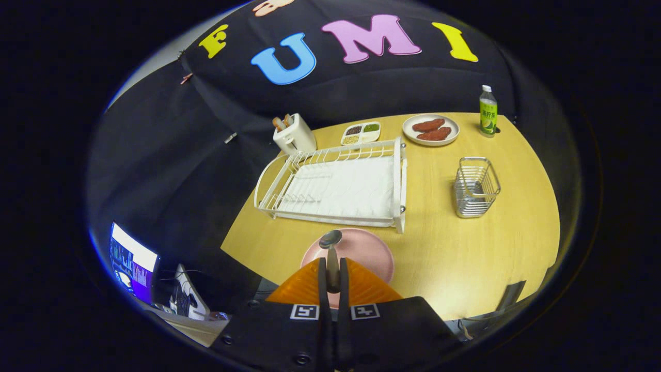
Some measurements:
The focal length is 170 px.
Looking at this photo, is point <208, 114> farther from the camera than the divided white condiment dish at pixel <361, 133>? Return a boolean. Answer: True
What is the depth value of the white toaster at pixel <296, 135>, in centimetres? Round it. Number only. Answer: 56
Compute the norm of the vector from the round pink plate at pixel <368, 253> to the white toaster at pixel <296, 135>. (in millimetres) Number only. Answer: 492
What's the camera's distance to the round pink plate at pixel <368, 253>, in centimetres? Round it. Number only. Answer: 32
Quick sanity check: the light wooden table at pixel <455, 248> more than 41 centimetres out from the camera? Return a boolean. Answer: False
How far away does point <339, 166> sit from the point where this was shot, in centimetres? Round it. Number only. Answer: 53
